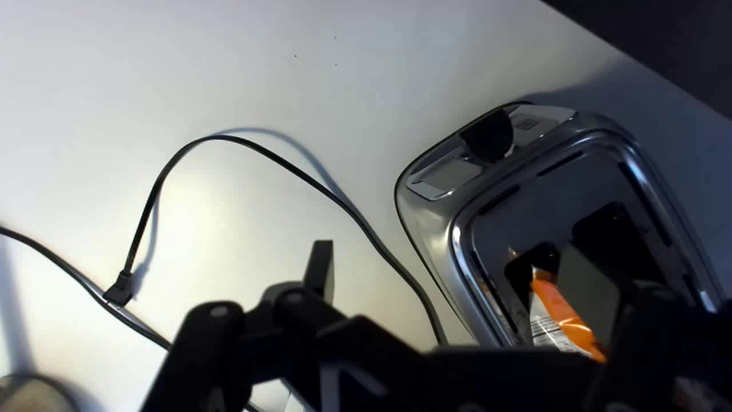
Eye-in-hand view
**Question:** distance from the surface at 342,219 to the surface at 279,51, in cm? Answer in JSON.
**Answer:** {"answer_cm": 18.3}

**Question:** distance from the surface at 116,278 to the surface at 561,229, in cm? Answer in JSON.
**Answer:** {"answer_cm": 45.7}

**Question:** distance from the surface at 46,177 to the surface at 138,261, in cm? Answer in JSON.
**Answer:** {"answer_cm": 13.1}

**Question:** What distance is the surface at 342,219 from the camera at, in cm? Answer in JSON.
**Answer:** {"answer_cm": 44.9}

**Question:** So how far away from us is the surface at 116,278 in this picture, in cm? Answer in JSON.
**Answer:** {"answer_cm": 46.9}

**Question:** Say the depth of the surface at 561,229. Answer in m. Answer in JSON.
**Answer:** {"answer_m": 0.262}

